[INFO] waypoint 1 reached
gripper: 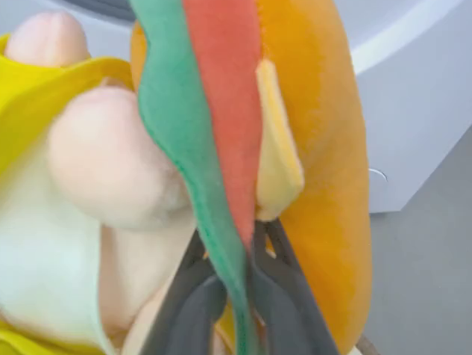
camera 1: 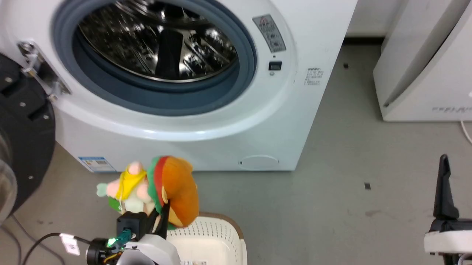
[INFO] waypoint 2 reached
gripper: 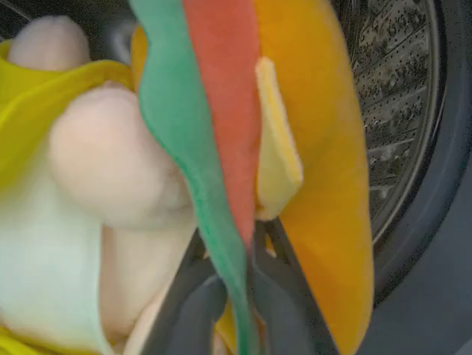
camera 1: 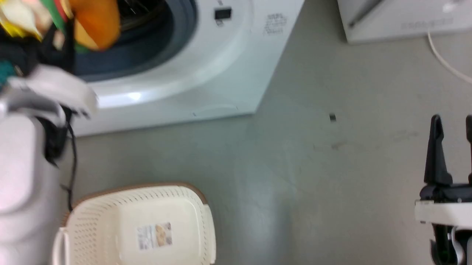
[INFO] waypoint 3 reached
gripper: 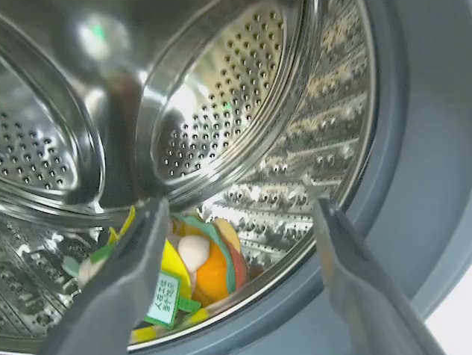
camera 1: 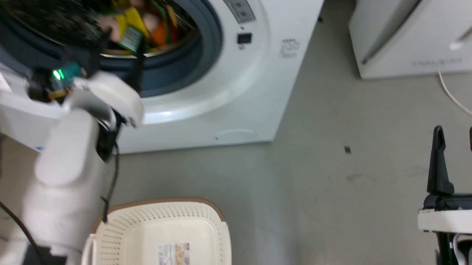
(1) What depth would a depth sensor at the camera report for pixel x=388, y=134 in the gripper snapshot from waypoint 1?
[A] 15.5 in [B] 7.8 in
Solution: [A] 15.5 in
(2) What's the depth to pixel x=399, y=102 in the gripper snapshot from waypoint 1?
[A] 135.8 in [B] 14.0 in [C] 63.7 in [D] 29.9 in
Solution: [B] 14.0 in
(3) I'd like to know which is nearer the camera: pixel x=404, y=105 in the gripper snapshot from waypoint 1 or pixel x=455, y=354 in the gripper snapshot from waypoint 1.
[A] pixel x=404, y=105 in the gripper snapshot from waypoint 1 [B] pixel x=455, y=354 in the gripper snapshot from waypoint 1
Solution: [A] pixel x=404, y=105 in the gripper snapshot from waypoint 1
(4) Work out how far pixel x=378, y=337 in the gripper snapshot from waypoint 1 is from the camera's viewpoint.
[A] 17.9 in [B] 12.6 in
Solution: [A] 17.9 in
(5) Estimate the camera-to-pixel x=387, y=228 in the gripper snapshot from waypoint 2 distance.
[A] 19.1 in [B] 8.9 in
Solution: [B] 8.9 in
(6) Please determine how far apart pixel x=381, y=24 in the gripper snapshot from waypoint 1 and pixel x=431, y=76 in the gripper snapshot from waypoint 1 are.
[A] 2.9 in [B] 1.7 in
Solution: [A] 2.9 in
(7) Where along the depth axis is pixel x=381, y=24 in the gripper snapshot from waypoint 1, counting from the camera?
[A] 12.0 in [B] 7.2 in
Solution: [A] 12.0 in
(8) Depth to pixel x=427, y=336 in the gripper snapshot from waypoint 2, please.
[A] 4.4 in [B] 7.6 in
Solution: [B] 7.6 in
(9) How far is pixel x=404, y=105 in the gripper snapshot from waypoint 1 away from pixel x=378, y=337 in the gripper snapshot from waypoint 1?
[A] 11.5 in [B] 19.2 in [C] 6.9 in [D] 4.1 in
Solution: [A] 11.5 in
